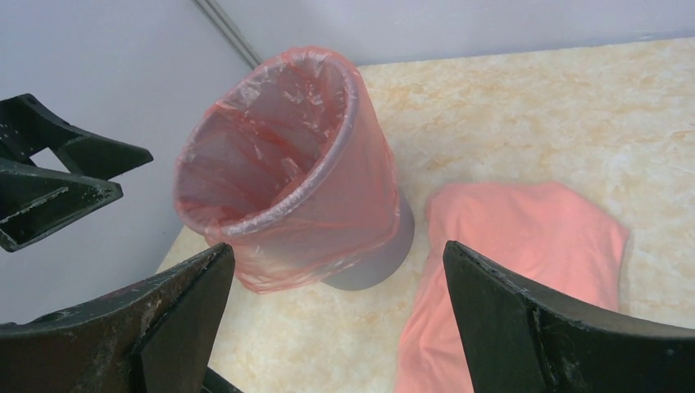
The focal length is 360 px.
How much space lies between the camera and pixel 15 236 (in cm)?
26.3

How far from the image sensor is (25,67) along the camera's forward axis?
0.62 meters

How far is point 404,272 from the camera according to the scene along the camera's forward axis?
1.724 ft

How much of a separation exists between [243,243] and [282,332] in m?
0.29

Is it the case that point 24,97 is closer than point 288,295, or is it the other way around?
point 24,97

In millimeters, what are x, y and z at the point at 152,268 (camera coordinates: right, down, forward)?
(-477, 171, 857)

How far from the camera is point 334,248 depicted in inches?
14.98

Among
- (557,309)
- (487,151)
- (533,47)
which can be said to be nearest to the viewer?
(557,309)

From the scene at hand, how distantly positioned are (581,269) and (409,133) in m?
0.36

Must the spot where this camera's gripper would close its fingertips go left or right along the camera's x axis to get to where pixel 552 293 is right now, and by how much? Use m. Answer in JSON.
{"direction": "right", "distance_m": 0.058}

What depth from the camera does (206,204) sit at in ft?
1.34

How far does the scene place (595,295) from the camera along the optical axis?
0.38 meters

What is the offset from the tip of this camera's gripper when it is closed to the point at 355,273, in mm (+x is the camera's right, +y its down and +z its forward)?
(15, 88, 368)

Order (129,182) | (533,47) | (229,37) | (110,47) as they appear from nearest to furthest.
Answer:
(533,47) → (110,47) → (129,182) → (229,37)

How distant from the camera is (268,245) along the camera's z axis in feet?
1.12

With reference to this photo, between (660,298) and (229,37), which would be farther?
(229,37)

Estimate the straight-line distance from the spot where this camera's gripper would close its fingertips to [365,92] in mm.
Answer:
249

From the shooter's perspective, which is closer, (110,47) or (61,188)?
(61,188)

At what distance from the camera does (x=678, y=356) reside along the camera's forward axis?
0.152 feet

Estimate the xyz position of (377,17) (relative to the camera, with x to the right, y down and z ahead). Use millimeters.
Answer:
(60, -365, 709)

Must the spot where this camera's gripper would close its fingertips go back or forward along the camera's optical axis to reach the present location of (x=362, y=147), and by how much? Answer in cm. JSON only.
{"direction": "forward", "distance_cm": 20.3}

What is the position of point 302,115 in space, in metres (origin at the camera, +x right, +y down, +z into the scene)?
(-0.063, -0.115, 0.490)

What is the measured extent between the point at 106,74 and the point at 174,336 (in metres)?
0.82

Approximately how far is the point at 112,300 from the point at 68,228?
806 mm

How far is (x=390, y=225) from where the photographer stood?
1.338 feet

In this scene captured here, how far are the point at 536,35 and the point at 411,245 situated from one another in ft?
1.39

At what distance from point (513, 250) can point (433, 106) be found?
32.6 cm
